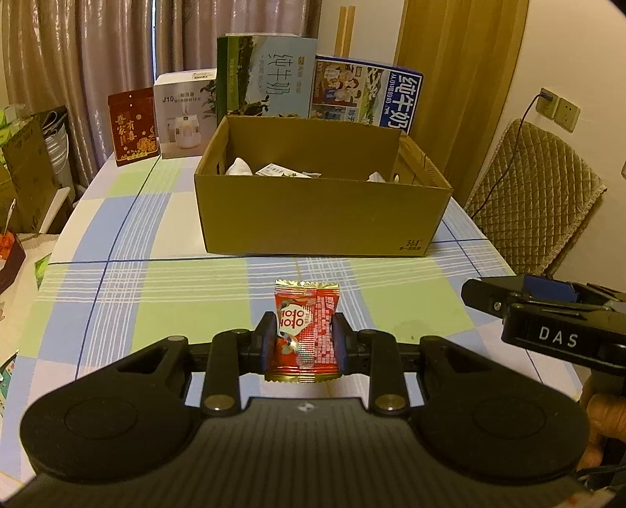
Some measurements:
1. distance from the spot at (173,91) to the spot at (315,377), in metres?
0.586m.
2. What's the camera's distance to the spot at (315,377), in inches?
5.3in.
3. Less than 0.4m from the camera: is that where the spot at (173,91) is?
No.
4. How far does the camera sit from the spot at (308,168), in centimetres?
54.8cm.
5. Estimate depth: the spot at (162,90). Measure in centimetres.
47.6cm.
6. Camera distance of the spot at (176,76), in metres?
0.497m.
